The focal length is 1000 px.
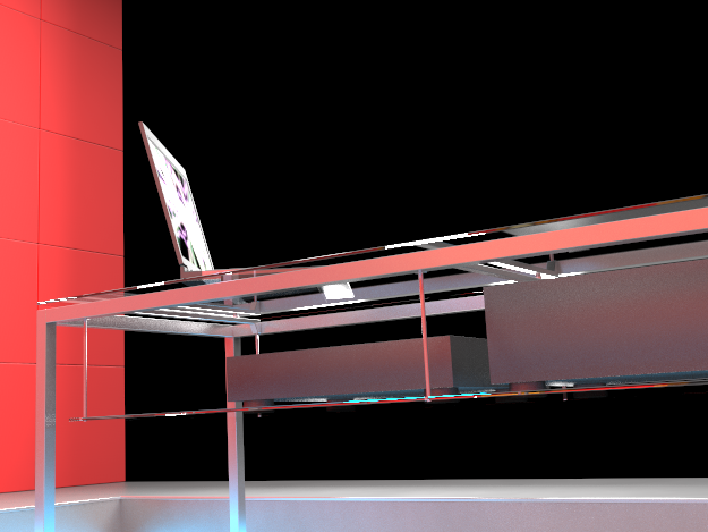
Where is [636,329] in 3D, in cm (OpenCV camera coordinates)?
(37, 8, 136)

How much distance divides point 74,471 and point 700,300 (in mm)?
3372

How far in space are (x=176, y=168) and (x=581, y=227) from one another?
0.94m

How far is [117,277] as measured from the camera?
4.51 meters

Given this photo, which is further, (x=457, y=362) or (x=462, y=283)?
(x=462, y=283)

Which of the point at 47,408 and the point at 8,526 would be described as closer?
the point at 47,408

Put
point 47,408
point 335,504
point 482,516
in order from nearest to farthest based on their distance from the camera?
point 47,408
point 482,516
point 335,504

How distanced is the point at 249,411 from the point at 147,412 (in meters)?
2.95

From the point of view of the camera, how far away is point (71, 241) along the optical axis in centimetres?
431

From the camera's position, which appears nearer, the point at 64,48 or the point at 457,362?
the point at 457,362

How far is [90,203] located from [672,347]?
350cm

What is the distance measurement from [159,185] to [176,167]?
9.9 inches

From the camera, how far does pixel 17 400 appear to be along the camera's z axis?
397cm

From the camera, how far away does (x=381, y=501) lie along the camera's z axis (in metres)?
2.78

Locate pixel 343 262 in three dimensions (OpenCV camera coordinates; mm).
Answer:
(-16, -5, 1502)

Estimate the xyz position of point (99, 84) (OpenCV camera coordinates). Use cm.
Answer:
(-118, -84, 456)

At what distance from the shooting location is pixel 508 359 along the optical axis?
4.78 feet

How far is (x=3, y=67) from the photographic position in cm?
410

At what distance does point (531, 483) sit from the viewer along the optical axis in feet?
10.3

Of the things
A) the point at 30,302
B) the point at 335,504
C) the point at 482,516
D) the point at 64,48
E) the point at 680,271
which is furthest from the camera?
the point at 64,48

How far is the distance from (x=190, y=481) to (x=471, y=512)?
1867 millimetres

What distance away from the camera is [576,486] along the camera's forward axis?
2.97 m

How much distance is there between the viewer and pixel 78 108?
175 inches
